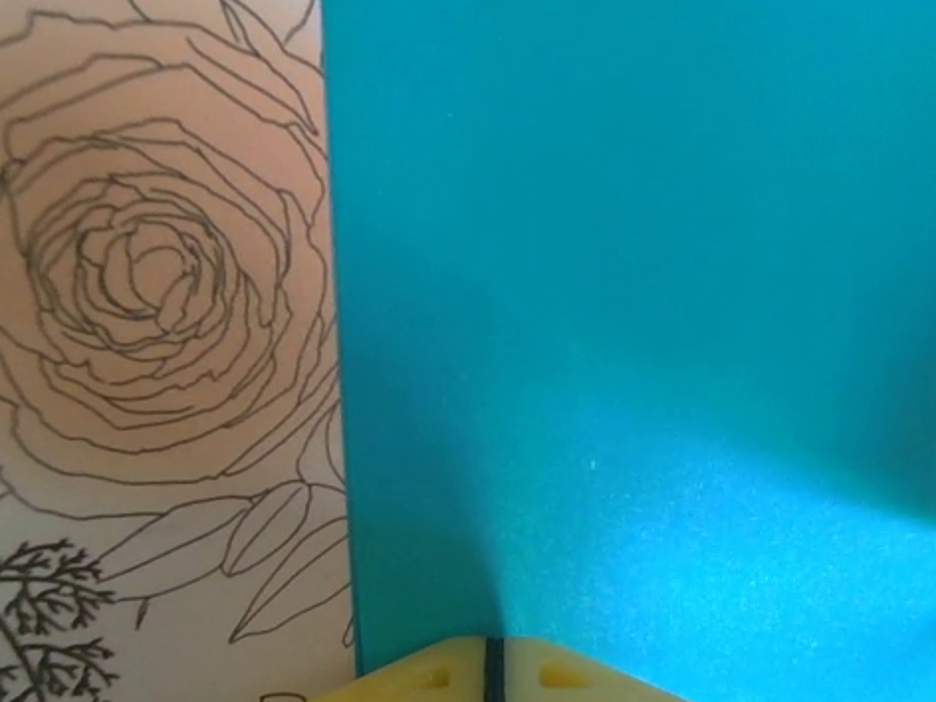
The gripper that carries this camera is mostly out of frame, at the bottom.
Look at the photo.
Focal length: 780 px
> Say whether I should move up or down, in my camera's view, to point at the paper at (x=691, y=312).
Up
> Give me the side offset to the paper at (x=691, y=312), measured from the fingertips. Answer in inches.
Right: 1 inch
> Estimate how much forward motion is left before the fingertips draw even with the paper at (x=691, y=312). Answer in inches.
1 inch
